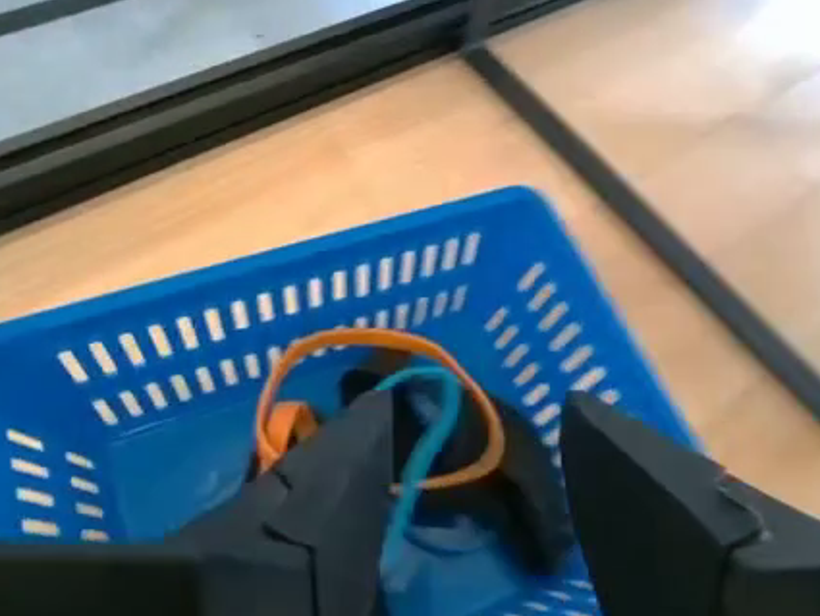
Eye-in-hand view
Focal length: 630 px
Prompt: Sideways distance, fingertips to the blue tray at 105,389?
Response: left 93 mm

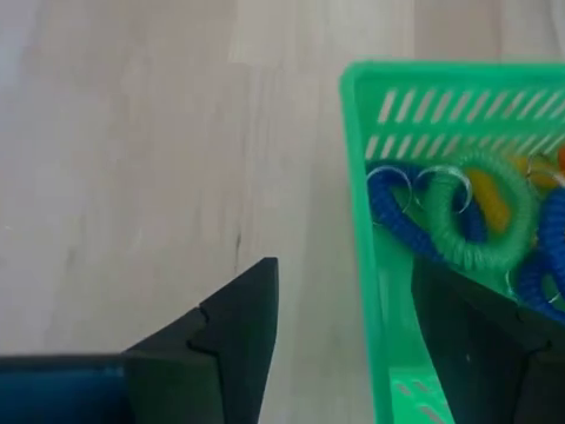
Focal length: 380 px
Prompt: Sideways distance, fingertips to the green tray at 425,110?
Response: right 29 mm

